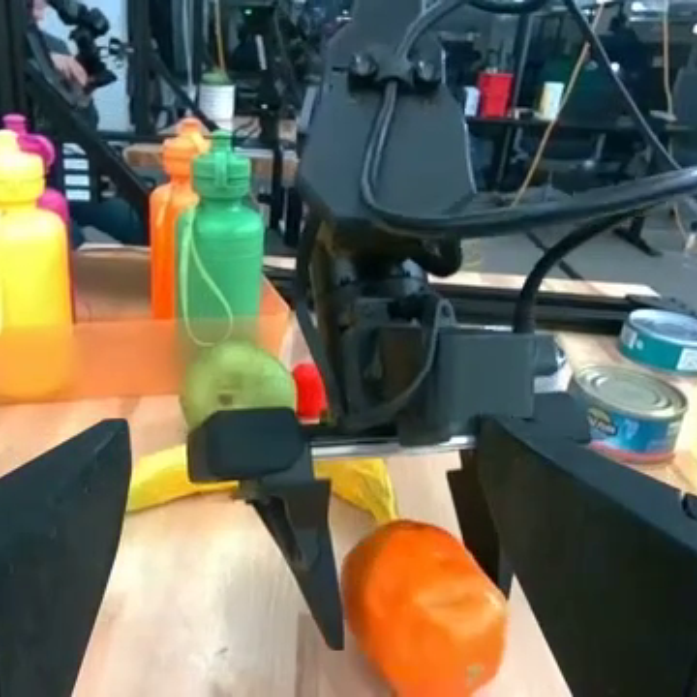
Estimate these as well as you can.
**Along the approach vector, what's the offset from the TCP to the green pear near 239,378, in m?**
0.288 meters

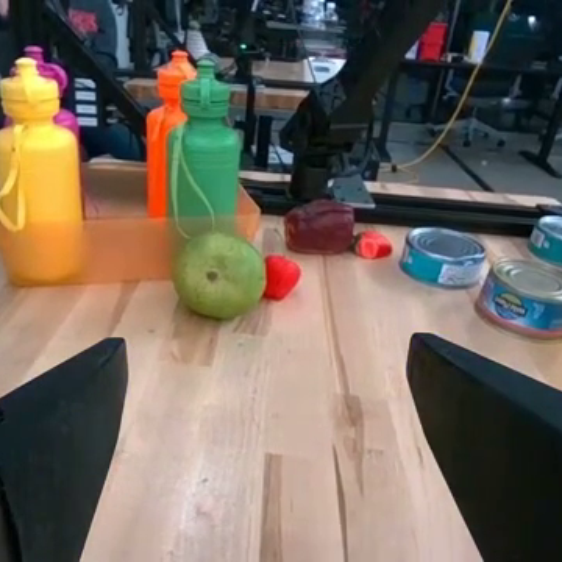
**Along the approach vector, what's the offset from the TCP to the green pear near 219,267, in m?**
0.294 meters

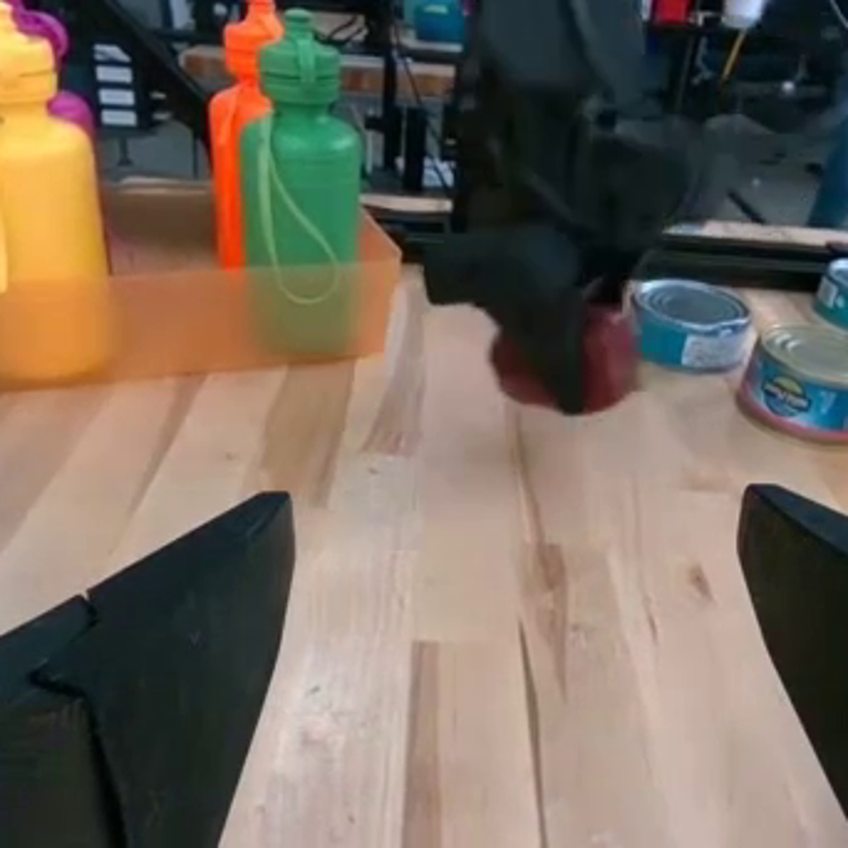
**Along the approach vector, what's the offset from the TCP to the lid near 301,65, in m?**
0.393 meters

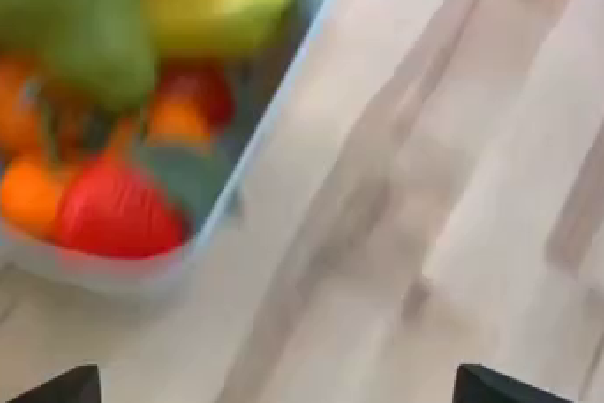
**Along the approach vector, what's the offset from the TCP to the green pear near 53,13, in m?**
0.094 meters

